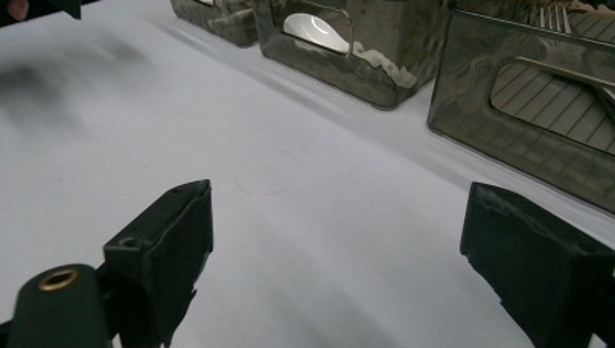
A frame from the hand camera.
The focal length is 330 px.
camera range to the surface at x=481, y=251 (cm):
9
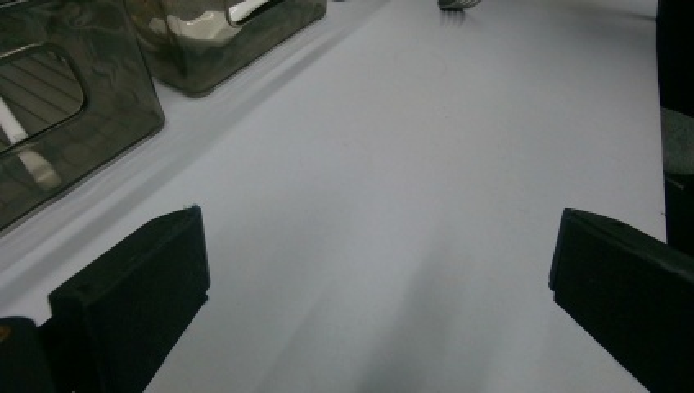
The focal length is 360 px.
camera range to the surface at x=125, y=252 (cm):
7
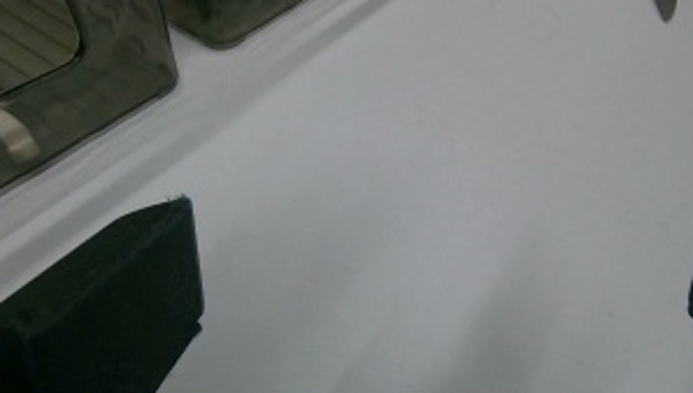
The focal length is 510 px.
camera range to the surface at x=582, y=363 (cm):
15
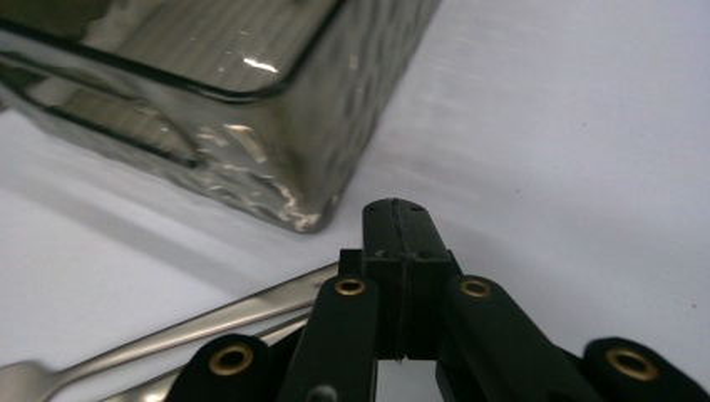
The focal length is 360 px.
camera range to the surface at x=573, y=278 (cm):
13
